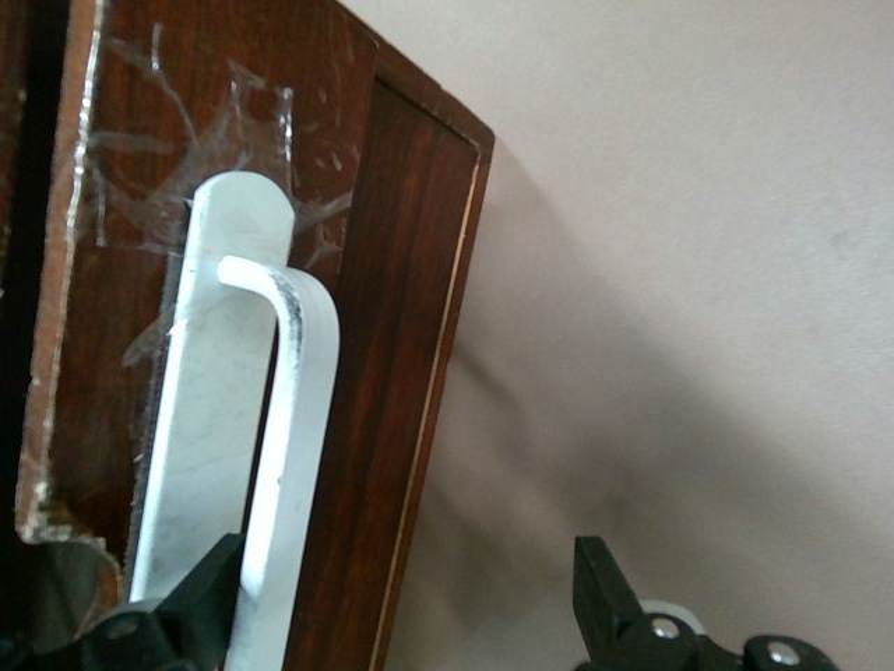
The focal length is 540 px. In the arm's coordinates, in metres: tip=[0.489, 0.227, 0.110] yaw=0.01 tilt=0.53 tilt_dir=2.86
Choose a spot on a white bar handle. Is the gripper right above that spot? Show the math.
White bar handle: pixel (285, 462)
Going straight down, the gripper lands at: (545, 443)
Error right in the picture ≈ -0.005 m
Error up in the picture ≈ 0.025 m, ignoring height (the point only appears below the landing spot because of the viewpoint)
Picture right, in the arm's axes = (cos(yaw), sin(yaw)) = (cos(0.01), sin(0.01)) = (1.000, 0.010)
Picture up, in the arm's axes = (-sin(yaw), cos(yaw)) = (-0.010, 1.000)
Move = error right × picture right + error up × picture up = -0.005 × (1.000, 0.010) + 0.025 × (-0.010, 1.000) = (-0.005, 0.025) m
Goal = tip + move = (0.489, 0.227) + (-0.005, 0.025) = (0.484, 0.252) m
Distance to move = √((-0.005)² + 0.025²) = 0.025 m
Lined up (within 0.02 m)? 0.025 ≥ 0.02, so no
